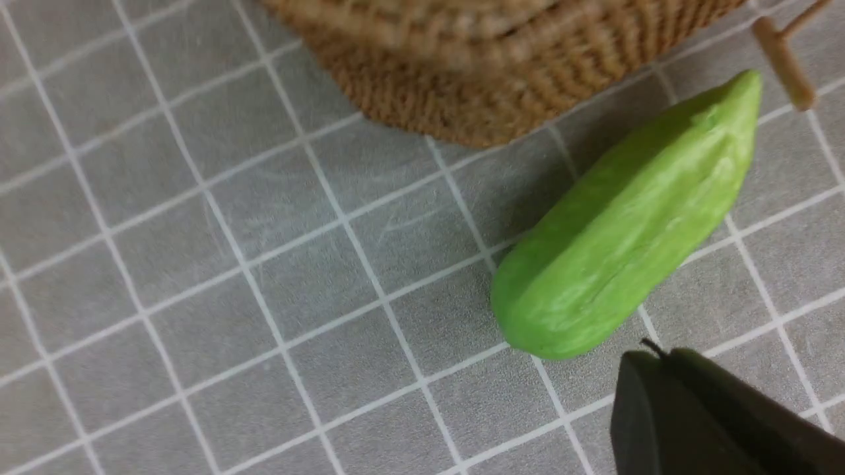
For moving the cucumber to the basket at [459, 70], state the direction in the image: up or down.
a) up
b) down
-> a)
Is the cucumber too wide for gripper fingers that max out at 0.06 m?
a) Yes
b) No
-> b)
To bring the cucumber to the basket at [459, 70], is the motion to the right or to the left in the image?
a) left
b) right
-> a)
